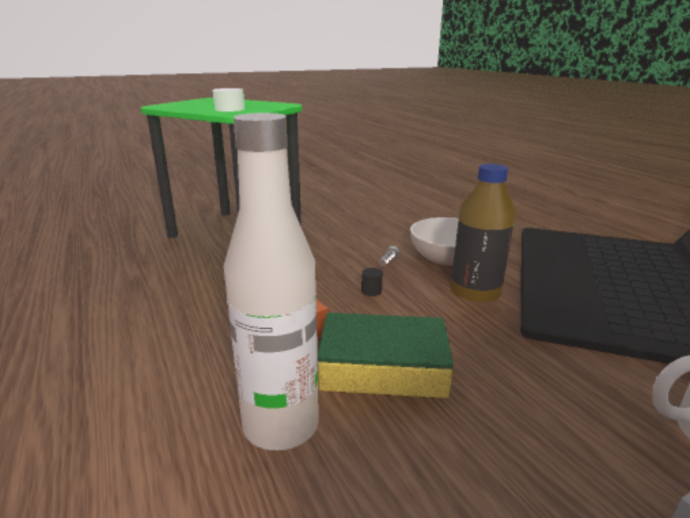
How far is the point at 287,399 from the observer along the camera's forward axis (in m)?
0.326

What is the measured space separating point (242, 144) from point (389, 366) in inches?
8.46

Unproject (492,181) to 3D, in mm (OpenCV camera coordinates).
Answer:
(154, -81, 504)

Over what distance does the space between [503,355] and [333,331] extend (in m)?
0.167

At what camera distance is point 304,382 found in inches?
12.99

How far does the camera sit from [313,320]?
321 millimetres

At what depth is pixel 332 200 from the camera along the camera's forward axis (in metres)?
0.892

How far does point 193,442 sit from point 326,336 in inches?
5.36

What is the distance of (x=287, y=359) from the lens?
312 mm

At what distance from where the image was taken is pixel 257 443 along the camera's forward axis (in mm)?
345

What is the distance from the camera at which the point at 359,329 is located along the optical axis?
425 millimetres

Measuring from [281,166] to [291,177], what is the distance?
43.8 centimetres

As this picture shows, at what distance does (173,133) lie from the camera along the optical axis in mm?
1515

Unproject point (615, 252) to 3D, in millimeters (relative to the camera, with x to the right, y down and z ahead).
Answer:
(367, -9, 651)
